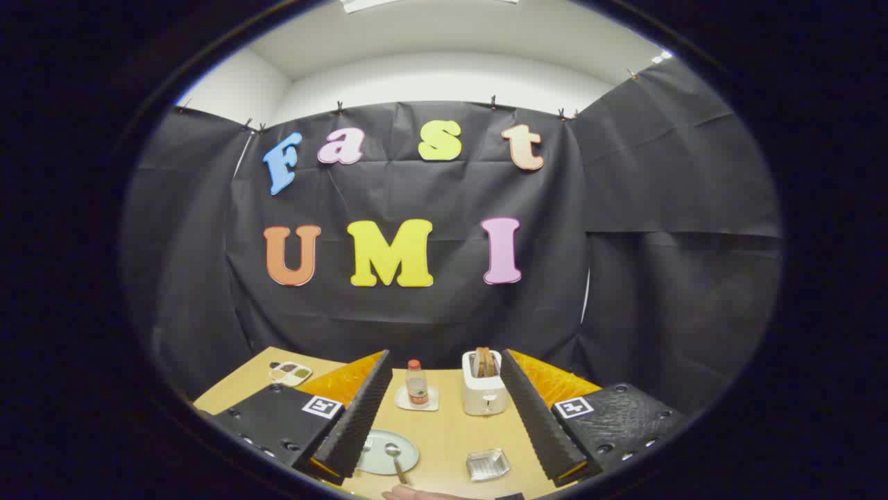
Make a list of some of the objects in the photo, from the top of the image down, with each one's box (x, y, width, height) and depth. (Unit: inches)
- yellow letter: [418, 120, 43, 40], 36.0 in
- orange letter: [502, 124, 42, 46], 37.1 in
- pink letter: [318, 128, 47, 37], 34.0 in
- blue letter: [264, 132, 38, 64], 32.2 in
- pink letter: [481, 217, 40, 68], 36.2 in
- yellow letter: [347, 219, 86, 68], 35.5 in
- orange letter: [264, 225, 57, 61], 32.5 in
- white toaster: [462, 351, 47, 64], 17.9 in
- bottle with red cap: [406, 359, 23, 47], 19.8 in
- white paint palette: [268, 361, 44, 26], 22.0 in

